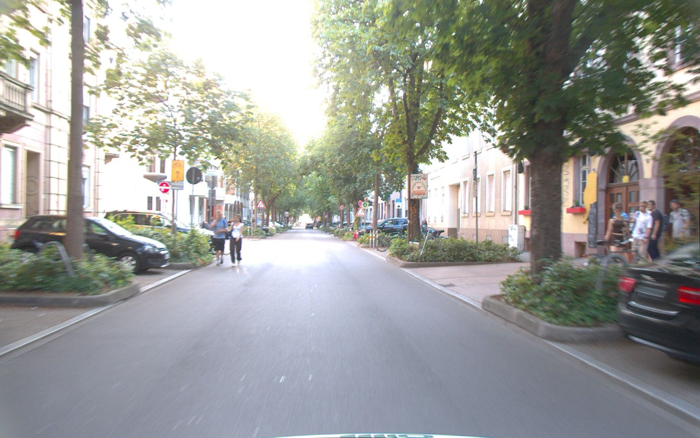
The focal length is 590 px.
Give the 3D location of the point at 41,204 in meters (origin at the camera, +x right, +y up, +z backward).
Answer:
(-11.87, 0.38, -22.20)

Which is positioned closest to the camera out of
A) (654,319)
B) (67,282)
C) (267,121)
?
(654,319)

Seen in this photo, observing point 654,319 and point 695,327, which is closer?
point 695,327

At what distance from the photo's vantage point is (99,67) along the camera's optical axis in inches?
501

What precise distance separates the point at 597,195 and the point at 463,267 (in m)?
5.29

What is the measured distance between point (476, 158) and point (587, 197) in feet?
45.2

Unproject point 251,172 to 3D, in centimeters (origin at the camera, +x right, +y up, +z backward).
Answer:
(-922, 361, -5195)

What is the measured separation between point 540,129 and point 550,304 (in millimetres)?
2741

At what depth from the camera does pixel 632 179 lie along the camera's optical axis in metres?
20.2

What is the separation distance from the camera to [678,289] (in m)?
5.62

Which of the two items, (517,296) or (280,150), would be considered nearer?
(517,296)

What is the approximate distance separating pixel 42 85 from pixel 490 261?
17612mm

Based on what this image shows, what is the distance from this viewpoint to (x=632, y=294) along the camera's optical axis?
248 inches

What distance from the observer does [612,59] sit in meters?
8.25

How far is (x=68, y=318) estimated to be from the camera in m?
9.13

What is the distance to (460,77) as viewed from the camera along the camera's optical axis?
9376 millimetres

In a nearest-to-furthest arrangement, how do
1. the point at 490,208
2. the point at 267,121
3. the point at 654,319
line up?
1. the point at 654,319
2. the point at 490,208
3. the point at 267,121

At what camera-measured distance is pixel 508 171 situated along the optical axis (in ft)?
95.7

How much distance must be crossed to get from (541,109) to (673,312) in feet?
12.2

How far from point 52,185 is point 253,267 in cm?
933

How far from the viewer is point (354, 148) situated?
32.3 meters

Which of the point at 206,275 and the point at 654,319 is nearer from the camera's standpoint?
the point at 654,319

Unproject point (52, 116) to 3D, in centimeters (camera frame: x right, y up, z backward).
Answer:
(-1169, 364, -2271)
